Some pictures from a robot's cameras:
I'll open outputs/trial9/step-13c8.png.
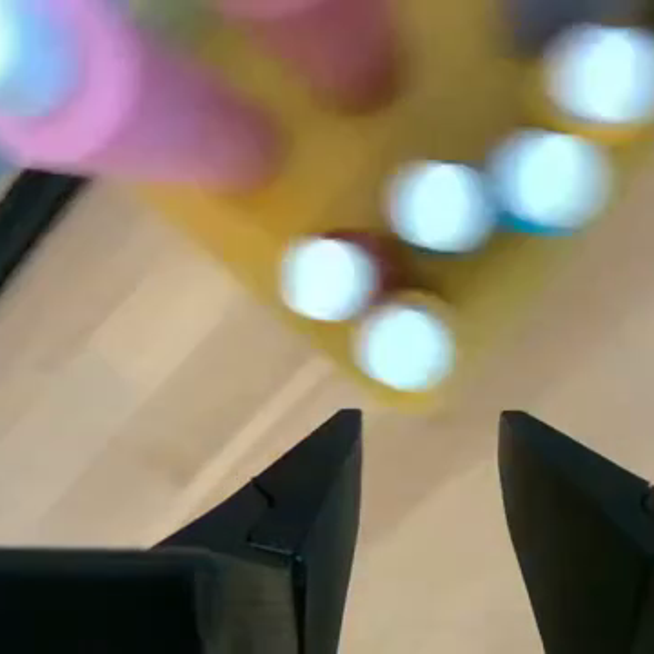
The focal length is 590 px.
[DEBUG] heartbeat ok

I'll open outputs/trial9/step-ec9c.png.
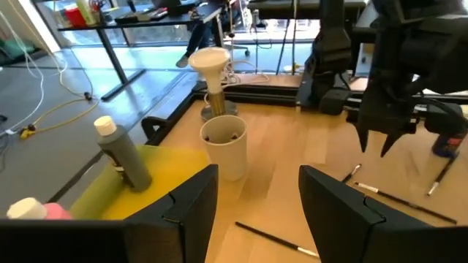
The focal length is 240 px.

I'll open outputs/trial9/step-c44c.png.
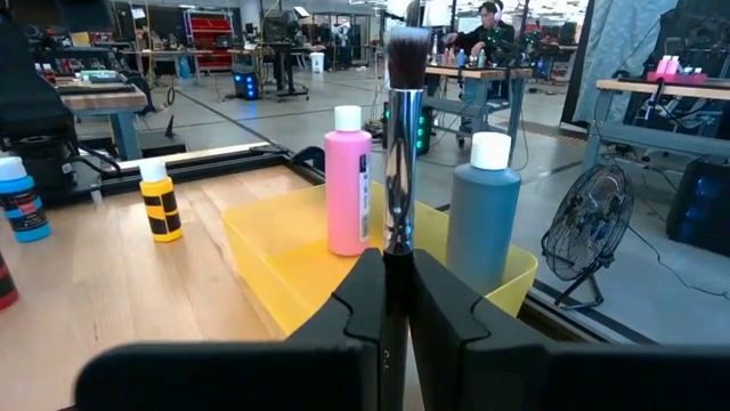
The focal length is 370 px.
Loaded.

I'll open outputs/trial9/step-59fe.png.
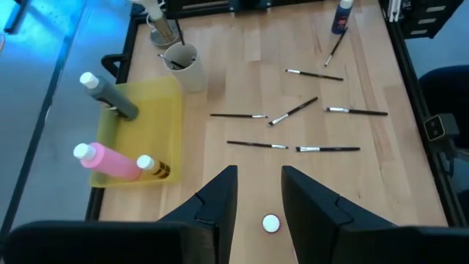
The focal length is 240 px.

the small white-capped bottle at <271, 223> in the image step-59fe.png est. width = 3cm
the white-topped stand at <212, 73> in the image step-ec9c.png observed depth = 53cm
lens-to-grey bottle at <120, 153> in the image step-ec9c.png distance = 40cm
